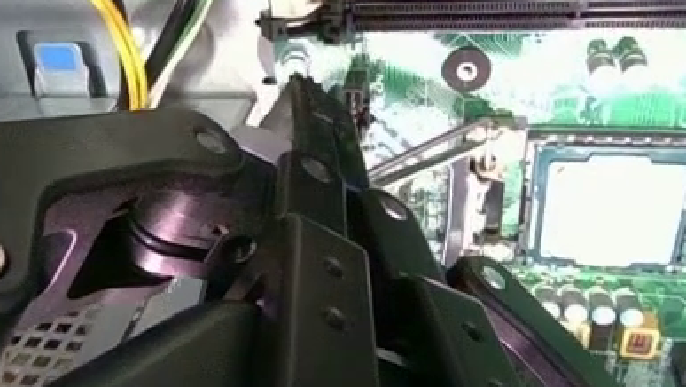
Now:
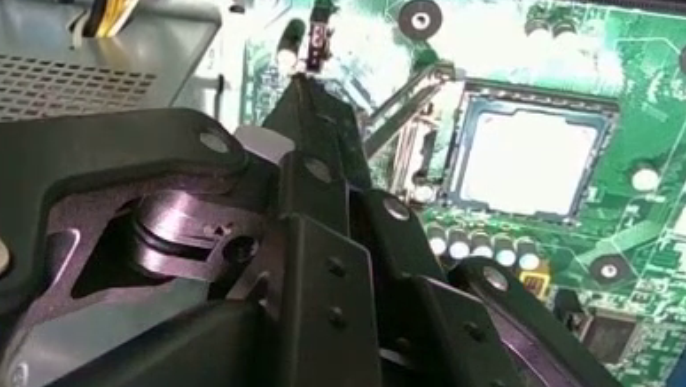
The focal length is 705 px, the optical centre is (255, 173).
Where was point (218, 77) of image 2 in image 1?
hidden
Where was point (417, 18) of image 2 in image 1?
[463, 69]
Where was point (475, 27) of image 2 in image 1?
[530, 71]
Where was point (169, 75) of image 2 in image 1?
hidden
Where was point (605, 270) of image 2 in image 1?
out of view
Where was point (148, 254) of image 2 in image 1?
moved
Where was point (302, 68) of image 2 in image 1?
hidden
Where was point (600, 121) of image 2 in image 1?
out of view
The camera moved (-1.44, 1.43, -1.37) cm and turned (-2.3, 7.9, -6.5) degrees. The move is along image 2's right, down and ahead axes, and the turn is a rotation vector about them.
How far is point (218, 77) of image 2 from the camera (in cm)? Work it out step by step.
In image 1: hidden, so can't triangulate
Depth: about 22.3 cm
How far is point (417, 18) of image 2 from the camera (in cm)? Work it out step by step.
In image 1: (463, 69)
Lens distortion: small
Without the rotation = (463, 69) rotated by (2.3, -7.9, 6.5) degrees = (374, 62)
Disparity in y = 62 - 18 = 44 px
Pixels from centre = 62 - 173 = -111 px
Depth = (focal length * move down - pixels from centre * move ahead) / disparity = (705 * 1.43 - (-111) * (-1.37)) / 44 = (1008.15 - 152.07) / 44 = 856.08 / 44 = 19.5 cm
